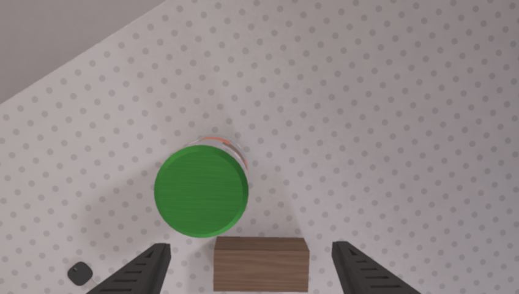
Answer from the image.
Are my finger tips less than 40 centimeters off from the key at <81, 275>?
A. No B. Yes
B. Yes
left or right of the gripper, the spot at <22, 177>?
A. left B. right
A. left
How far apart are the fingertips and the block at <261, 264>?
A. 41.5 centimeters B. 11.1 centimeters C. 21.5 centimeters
C. 21.5 centimeters
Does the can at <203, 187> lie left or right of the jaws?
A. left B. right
A. left
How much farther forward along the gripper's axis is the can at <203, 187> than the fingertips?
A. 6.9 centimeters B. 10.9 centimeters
B. 10.9 centimeters
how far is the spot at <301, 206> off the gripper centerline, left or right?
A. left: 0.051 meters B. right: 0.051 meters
B. right: 0.051 meters
